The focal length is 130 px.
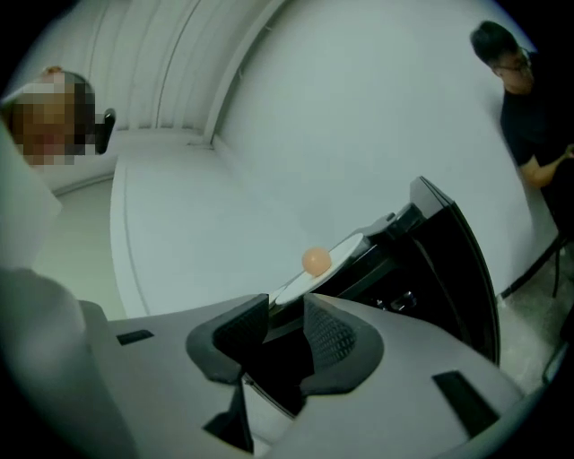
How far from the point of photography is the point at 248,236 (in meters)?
0.895

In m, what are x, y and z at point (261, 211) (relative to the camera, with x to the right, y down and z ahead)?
(-0.216, -0.145, 1.113)

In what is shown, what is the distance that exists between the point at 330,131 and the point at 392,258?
80.5 centimetres

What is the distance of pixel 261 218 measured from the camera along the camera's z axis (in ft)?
3.466

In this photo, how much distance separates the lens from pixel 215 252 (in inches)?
28.13

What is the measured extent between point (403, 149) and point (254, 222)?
100.8cm

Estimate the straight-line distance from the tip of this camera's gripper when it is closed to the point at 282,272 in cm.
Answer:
78.2

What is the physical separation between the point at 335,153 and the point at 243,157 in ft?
2.755

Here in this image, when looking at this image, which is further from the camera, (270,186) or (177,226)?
(270,186)

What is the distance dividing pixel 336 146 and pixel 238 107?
1088mm

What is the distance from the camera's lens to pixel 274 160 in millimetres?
941

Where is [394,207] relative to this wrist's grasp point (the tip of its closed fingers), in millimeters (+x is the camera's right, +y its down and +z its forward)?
(551, -160, 478)

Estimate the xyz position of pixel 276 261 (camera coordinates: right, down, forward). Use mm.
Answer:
(-71, 218, 881)

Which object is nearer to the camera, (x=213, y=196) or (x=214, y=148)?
(x=213, y=196)

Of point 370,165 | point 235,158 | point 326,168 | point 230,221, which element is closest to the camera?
point 370,165

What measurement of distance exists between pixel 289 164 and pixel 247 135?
552 millimetres

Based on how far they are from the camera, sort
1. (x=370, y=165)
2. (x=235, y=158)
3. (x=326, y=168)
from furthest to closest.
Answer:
(x=235, y=158)
(x=326, y=168)
(x=370, y=165)

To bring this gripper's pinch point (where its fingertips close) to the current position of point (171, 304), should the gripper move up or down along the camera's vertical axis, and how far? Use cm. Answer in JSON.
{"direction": "down", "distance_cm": 28.9}

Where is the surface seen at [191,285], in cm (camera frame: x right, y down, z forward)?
(-46.5, 27.7, 55.0)

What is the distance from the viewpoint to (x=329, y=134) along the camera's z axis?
2.190 ft

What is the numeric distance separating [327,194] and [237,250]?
25.36 inches

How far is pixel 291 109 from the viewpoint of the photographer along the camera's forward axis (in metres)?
0.741

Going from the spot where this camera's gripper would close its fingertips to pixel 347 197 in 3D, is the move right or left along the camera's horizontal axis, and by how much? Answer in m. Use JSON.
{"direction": "right", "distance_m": 0.349}

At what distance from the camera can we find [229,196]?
1.024 metres

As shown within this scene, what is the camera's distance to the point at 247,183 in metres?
1.139

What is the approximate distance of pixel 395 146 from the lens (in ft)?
1.613
